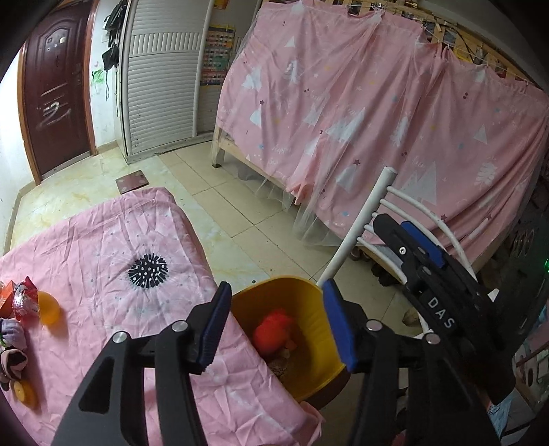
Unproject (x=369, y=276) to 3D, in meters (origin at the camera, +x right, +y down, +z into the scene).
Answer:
(0.629, 0.283, 1.307)

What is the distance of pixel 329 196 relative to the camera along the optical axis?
3.648 feet

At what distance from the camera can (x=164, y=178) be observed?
1.54m

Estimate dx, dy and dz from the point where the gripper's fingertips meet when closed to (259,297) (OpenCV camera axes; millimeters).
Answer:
(-31, 88, 263)

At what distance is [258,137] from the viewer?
1286mm

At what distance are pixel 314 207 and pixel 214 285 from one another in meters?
1.01

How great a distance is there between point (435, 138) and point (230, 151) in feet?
4.62

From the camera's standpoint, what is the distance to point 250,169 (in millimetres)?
1628

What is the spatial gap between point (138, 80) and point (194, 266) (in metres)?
1.88

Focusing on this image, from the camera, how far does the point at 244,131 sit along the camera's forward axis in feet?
4.43

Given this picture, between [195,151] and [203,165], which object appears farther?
[195,151]

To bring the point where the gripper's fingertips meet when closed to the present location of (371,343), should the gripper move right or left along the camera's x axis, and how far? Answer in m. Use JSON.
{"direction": "right", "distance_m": 0.037}

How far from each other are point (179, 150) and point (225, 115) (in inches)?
30.83

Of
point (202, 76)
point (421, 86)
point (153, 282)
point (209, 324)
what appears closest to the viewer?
point (209, 324)

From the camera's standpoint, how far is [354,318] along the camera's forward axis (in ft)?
0.27

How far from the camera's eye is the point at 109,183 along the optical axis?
1355mm

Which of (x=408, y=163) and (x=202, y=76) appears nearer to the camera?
(x=408, y=163)

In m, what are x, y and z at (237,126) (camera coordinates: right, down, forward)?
(-0.278, -0.781, 1.380)

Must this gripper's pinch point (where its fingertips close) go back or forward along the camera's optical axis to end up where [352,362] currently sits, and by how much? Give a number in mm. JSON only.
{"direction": "back", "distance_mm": 68}

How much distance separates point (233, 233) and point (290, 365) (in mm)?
963

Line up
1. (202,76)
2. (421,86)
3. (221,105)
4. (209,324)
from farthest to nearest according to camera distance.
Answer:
(202,76) → (221,105) → (421,86) → (209,324)

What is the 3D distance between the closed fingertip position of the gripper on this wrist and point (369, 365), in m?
0.08

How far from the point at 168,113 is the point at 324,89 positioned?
4.791ft

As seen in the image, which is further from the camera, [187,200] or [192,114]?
[192,114]

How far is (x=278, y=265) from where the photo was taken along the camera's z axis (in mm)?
1211

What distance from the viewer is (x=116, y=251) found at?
22.0cm

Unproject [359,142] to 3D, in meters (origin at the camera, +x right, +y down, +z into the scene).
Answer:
(0.426, -0.465, 0.937)
